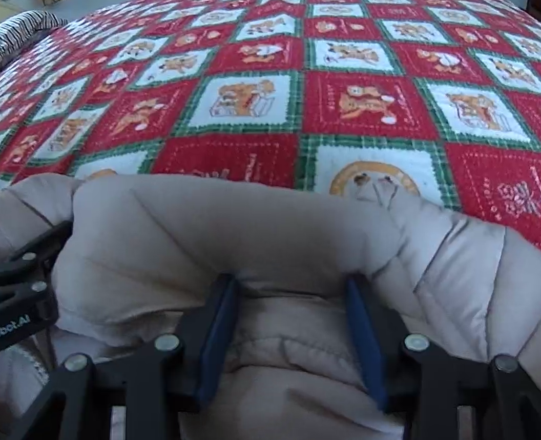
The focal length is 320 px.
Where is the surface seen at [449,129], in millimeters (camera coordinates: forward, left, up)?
(191, -127, 64)

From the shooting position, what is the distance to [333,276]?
0.113m

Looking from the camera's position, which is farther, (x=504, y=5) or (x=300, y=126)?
(x=504, y=5)

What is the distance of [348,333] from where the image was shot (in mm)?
105

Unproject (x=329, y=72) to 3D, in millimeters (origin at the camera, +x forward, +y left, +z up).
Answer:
(253, -51, 130)

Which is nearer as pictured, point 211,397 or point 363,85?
point 211,397

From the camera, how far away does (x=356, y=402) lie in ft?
0.279

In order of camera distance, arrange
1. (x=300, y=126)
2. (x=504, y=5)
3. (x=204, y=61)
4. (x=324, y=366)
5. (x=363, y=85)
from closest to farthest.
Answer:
(x=324, y=366) < (x=300, y=126) < (x=363, y=85) < (x=204, y=61) < (x=504, y=5)

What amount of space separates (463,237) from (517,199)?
0.082 meters

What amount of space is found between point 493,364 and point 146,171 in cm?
21.0

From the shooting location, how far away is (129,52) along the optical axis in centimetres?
38.1

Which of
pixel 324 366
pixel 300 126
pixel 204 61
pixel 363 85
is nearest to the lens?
pixel 324 366

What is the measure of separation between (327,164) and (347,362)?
117mm

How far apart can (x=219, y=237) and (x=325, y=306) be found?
0.047 metres

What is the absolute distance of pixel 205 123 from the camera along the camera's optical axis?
0.725 ft

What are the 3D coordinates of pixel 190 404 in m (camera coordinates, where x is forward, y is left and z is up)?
(0.065, 0.020, -0.045)

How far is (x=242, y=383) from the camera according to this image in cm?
9.3

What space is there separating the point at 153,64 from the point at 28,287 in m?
0.317

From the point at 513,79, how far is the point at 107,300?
381mm

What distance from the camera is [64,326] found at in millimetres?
106

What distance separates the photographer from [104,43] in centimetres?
45.2

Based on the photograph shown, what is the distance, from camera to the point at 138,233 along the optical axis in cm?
11.3

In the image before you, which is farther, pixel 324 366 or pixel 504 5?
pixel 504 5
